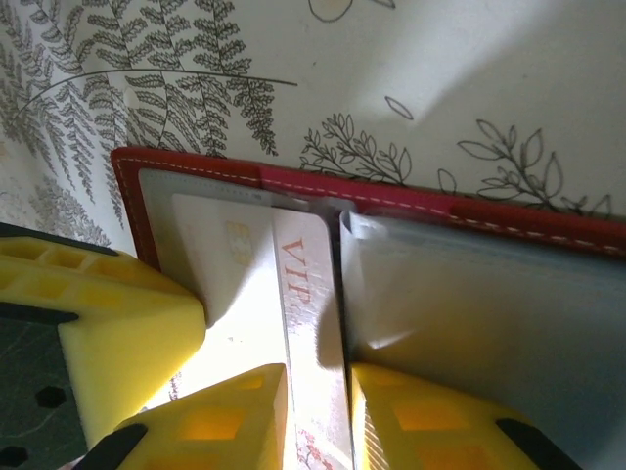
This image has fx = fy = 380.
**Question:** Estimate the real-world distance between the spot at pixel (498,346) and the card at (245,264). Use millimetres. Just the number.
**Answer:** 60

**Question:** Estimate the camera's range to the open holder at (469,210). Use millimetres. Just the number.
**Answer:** 62

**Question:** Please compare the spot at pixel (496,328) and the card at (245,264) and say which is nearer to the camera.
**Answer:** spot at pixel (496,328)

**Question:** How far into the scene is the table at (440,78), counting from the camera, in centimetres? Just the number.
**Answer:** 5.8

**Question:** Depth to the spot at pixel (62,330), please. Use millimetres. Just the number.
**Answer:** 82

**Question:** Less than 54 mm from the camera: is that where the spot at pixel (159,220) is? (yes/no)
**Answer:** No.

